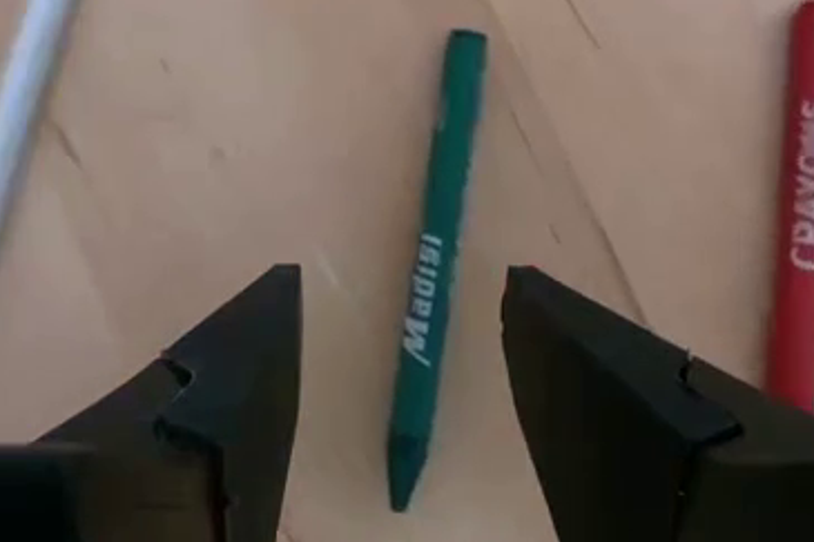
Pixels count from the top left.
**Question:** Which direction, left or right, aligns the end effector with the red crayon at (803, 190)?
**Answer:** Right for the red crayon at (803, 190).

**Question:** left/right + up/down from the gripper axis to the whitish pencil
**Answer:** Correction is 0.075 meters to the left and 0.016 meters up.

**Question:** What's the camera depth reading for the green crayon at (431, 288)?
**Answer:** Roughly 0.133 meters.

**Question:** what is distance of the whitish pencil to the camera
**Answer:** Estimated at 0.137 meters.

